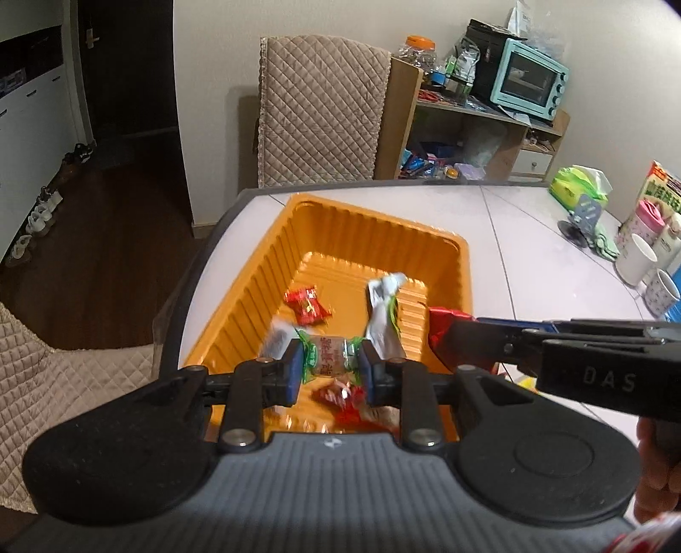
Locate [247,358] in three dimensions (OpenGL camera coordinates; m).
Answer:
(-0.077, -0.082, -0.274)

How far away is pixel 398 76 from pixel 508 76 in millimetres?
518

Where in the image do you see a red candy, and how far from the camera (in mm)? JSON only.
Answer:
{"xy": [307, 305], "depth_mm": 319}

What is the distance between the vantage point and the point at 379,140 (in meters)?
1.093

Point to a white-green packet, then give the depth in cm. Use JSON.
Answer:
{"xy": [385, 315], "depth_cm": 30.7}

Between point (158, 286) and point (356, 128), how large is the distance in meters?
1.029

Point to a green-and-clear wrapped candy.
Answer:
(330,355)

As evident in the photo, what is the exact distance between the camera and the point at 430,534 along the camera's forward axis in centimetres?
3.4

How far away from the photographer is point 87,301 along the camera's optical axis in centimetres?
110.6

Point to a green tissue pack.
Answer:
(581, 187)

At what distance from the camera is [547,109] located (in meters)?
1.082

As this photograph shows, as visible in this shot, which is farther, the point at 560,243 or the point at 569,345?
the point at 560,243

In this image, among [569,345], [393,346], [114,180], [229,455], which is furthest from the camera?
[114,180]

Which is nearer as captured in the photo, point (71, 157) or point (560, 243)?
point (560, 243)

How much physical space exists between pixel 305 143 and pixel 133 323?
0.962 m

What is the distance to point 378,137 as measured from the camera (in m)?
1.079

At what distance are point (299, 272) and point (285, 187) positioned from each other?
194 millimetres

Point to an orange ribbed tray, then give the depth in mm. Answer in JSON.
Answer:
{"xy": [273, 272], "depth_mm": 315}

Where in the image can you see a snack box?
(662, 187)

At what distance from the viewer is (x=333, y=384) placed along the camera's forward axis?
0.266 metres

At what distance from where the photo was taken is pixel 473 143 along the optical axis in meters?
1.304

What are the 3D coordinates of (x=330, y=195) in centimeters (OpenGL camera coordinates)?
(-0.3, 12.0, -50.3)

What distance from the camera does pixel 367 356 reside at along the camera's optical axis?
122 mm
